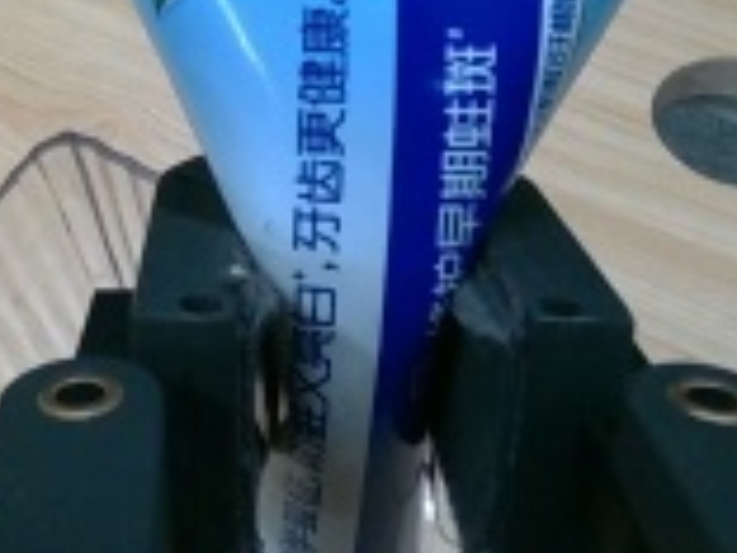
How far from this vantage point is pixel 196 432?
7.7 centimetres

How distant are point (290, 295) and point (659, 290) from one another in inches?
8.49

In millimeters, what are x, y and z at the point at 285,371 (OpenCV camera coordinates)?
(-7, 8, 86)

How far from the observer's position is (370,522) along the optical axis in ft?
0.299

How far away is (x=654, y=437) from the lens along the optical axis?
0.233 ft

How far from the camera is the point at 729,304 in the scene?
0.923 feet

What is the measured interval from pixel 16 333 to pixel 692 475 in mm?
137

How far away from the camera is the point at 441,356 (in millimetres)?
88

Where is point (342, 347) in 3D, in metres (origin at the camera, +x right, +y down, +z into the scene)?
(-0.002, 0.006, 0.086)

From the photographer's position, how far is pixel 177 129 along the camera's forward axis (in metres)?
0.315

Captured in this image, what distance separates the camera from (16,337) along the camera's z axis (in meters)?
0.177

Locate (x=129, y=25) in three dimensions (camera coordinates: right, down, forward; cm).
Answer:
(-8.1, -8.4, 33.6)

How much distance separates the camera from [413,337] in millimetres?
86

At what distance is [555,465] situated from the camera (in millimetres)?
79
